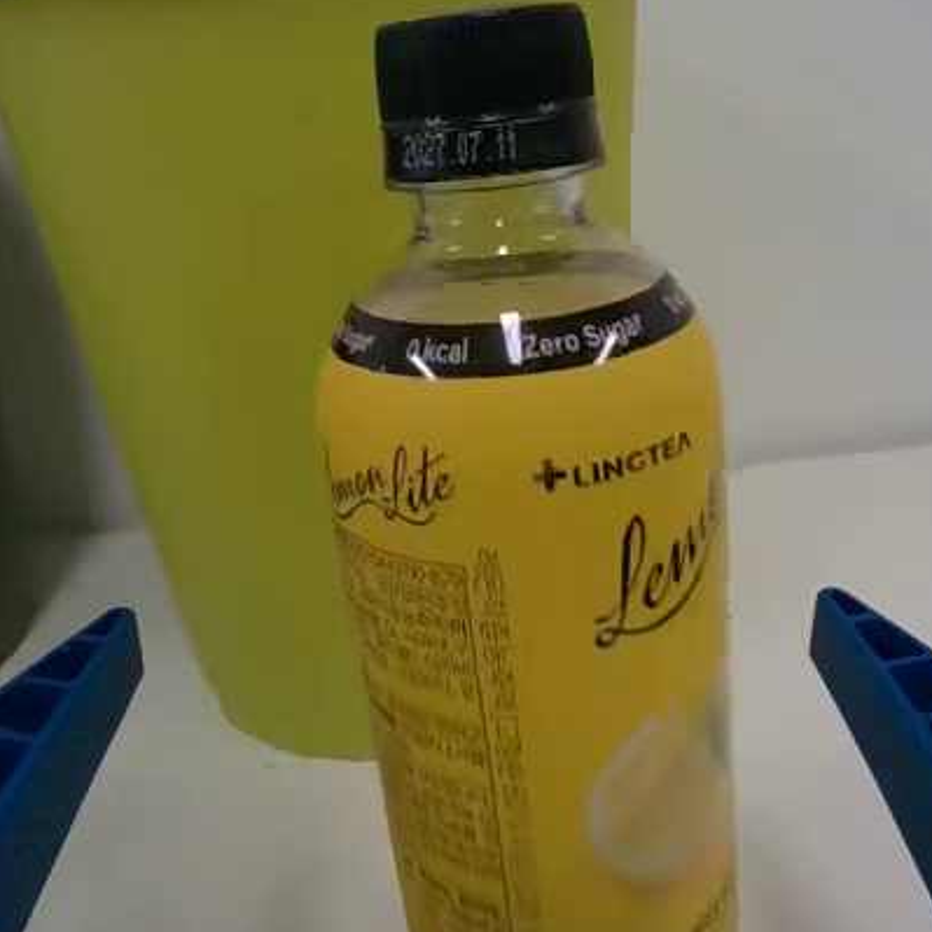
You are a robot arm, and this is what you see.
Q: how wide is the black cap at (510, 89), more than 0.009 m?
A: Yes
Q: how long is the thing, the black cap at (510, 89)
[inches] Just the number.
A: 1.2
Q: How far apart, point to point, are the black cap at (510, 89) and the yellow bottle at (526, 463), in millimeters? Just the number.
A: 48
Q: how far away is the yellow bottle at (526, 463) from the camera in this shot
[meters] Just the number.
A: 0.116
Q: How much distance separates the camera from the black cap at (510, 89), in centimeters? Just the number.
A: 11.9
